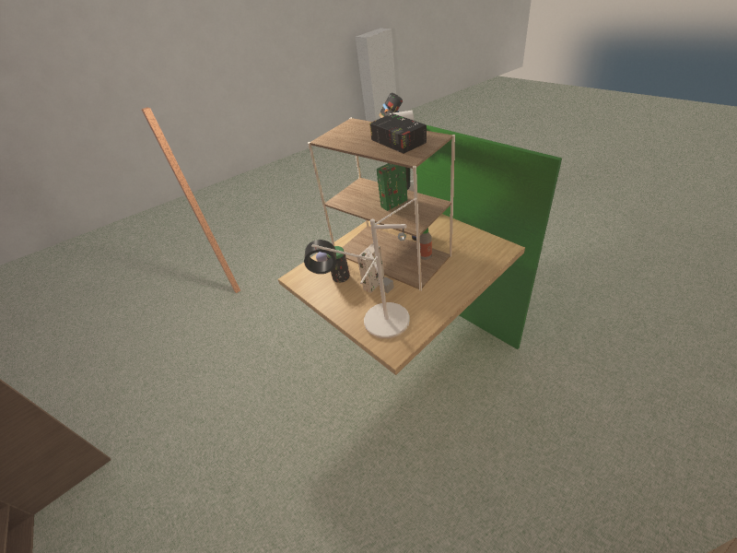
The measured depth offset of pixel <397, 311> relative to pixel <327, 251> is twenty-three centimetres.
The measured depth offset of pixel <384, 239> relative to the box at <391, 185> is thirty-three centimetres.
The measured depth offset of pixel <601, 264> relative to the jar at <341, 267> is one hundred four centimetres.
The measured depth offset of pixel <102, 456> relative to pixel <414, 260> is thirty-five centimetres.
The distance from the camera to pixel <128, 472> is one hundred eighty-eight centimetres.
